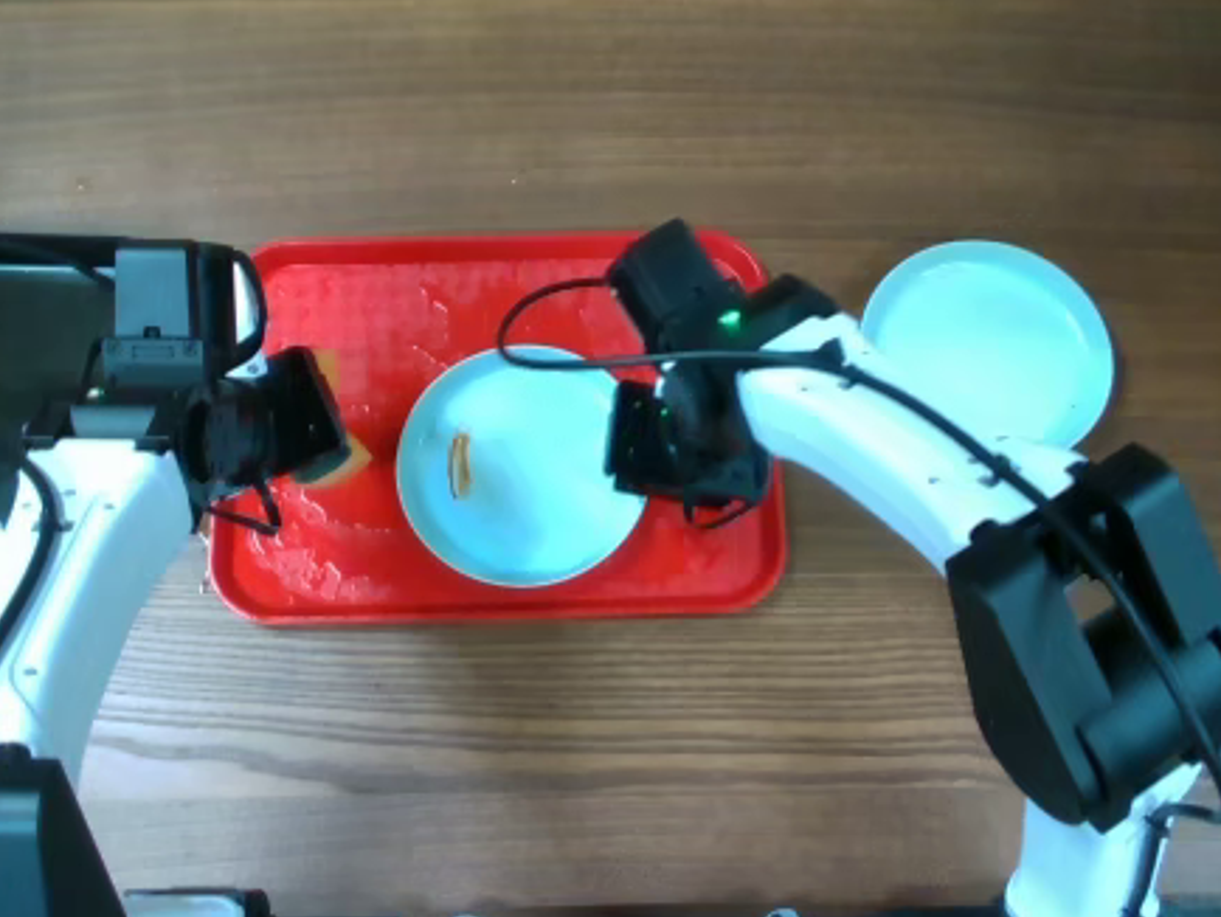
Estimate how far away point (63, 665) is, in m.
0.47
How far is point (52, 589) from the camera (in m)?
0.49
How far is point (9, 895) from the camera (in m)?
0.41
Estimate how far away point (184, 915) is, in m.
0.62
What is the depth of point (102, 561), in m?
0.51
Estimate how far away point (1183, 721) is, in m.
0.49
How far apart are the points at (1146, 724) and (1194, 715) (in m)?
0.02
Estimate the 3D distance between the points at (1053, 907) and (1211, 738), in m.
0.17
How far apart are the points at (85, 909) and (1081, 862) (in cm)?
41.9
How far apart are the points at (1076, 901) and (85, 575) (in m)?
0.47
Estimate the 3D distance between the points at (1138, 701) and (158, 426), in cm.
42.3
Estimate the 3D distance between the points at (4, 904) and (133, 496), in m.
0.18
